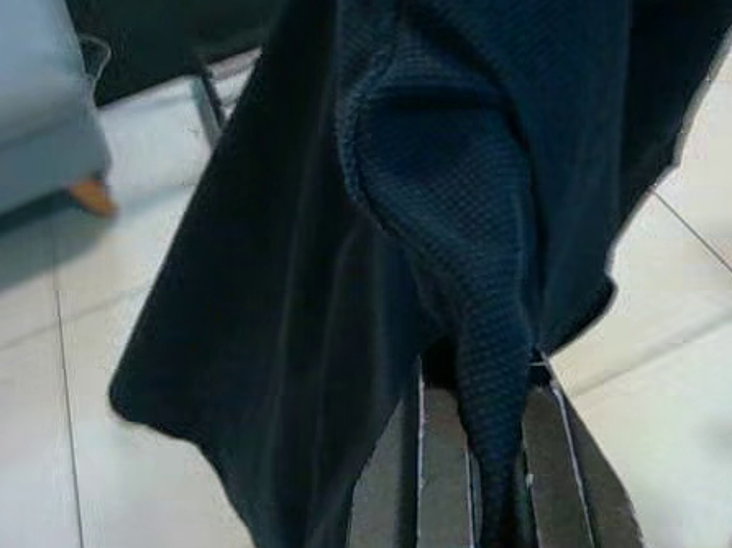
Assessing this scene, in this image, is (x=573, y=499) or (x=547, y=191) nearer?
(x=573, y=499)

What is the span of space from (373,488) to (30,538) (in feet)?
3.401

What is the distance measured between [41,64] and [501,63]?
3.743 feet

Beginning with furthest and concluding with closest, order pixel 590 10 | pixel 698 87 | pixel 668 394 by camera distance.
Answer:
pixel 668 394, pixel 698 87, pixel 590 10

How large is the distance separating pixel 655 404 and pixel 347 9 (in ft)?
3.039

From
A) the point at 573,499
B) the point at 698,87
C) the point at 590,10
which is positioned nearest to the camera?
the point at 573,499

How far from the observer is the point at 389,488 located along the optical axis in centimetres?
7.1

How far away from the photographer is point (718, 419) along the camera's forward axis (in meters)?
0.885

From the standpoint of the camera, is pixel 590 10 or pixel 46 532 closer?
pixel 590 10

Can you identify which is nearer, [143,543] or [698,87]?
[698,87]

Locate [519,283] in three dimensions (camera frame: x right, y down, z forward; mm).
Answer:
(19, 1, 81)

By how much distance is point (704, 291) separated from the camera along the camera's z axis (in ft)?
3.291

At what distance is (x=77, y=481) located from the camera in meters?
0.980

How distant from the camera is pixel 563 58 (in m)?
0.090

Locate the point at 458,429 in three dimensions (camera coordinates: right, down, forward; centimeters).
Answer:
(1.1, 1.8, 7.5)

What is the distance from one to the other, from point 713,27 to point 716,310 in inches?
38.25

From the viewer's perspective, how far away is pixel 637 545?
6.6 cm

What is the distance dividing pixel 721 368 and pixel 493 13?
99.4 centimetres

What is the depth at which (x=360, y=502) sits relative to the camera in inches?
2.83

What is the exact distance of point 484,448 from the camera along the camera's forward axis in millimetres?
75

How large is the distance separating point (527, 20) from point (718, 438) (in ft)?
3.097

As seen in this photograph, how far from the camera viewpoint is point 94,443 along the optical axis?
1010mm

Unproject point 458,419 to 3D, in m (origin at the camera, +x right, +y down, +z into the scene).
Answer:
(0.011, 0.017, 0.076)
